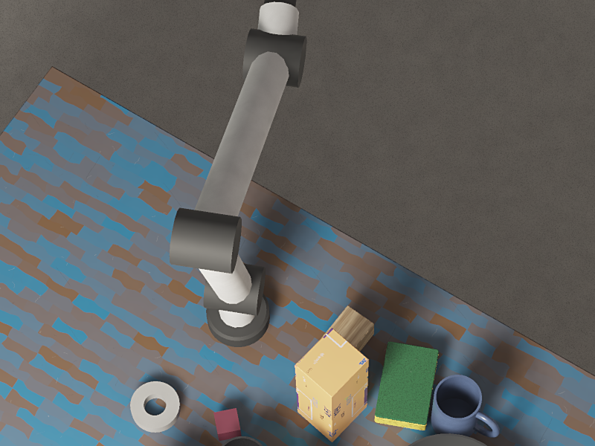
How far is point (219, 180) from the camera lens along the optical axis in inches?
99.09

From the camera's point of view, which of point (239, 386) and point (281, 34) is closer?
point (281, 34)

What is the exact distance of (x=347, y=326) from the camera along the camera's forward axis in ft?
9.582

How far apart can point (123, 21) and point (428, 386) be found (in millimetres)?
1576

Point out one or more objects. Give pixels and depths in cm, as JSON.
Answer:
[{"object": "mug", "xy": [460, 408], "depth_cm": 291.1}]

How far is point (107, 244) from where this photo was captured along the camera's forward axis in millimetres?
3023

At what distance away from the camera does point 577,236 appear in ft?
13.198

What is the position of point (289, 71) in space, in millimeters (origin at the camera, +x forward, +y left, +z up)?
(2720, 10, 199)

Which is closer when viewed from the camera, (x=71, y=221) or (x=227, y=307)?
(x=227, y=307)

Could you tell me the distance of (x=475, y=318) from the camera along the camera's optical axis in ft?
9.736

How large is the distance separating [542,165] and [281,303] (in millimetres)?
1235

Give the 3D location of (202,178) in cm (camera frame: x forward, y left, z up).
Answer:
(306.2, 14.1, 6.6)

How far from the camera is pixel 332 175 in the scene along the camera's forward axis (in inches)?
160.81

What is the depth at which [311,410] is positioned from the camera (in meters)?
2.851

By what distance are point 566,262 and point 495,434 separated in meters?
1.207

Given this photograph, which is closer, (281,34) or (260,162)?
(281,34)

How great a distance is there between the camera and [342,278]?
299.6 centimetres

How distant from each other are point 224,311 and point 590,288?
4.207 ft
